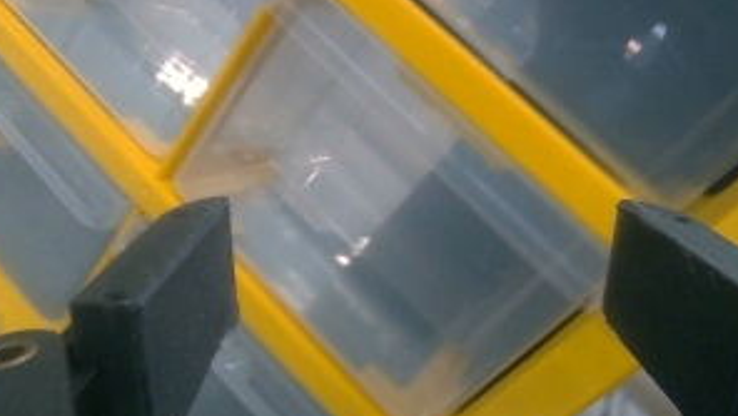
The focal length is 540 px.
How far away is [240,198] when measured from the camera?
0.174m

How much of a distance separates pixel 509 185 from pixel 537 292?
3.0 centimetres

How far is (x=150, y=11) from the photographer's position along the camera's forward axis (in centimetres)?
17.6

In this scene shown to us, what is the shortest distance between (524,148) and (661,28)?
43mm

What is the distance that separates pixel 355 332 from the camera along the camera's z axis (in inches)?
6.55

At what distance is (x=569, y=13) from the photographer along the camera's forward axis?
132 mm

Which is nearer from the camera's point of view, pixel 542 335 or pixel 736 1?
pixel 736 1

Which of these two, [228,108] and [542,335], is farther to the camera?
[228,108]

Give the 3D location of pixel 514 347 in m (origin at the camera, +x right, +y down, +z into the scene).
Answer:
(0.040, 0.038, 0.148)

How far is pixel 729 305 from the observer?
7.0 cm

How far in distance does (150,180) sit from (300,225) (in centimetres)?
5.3

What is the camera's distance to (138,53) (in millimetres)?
181

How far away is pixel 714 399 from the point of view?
0.238 feet

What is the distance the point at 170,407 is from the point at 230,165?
10.8 cm

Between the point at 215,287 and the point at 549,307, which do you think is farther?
the point at 549,307

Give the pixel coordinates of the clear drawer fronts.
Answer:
(382, 232)

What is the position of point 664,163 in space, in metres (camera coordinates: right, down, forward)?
(0.071, -0.011, 0.129)

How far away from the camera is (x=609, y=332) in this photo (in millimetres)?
130
